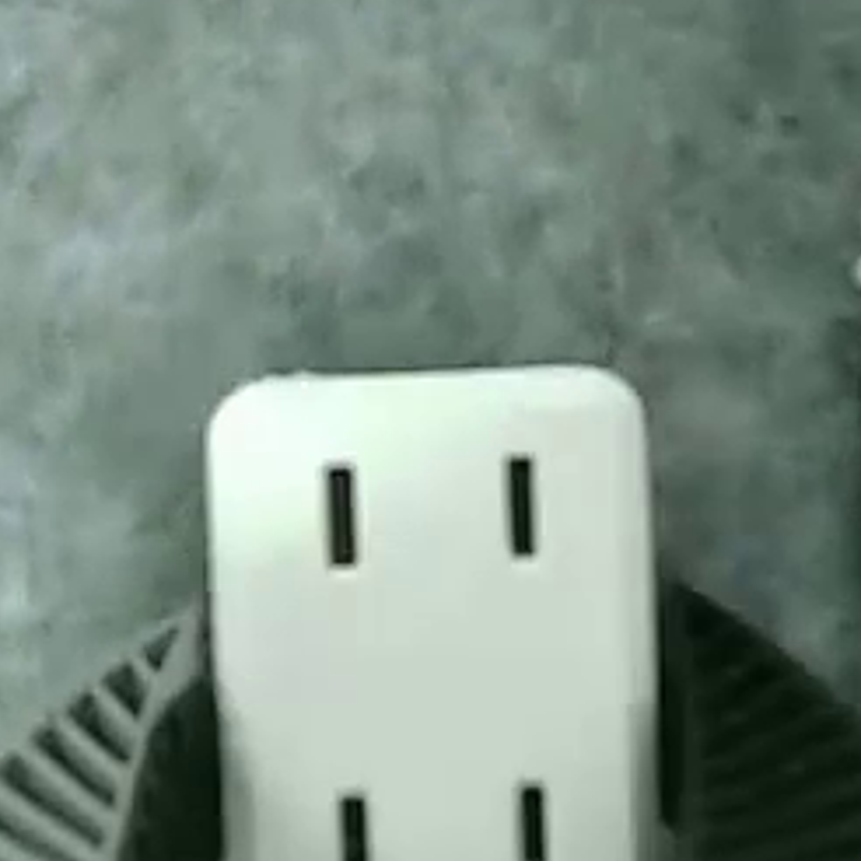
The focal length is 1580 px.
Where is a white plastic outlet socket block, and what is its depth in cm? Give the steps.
Pixel: (432, 540)
Edge pixels: (226, 779), (649, 762)
Apparent span = sqrt((649 - 226)^2 + (779 - 762)^2) = 423 px
True span: about 2.7 cm
Distance = focal length * true span / apparent span = 1580 * 2.7 / 423 = 10.1 cm
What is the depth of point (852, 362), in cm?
13.0
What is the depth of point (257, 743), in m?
0.10
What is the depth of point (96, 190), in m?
0.13
